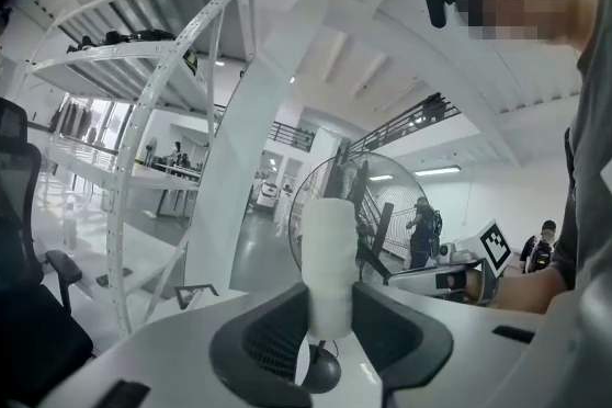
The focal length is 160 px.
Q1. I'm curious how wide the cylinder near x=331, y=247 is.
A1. 38 millimeters.

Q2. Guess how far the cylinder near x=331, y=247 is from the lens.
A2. 102 millimeters.

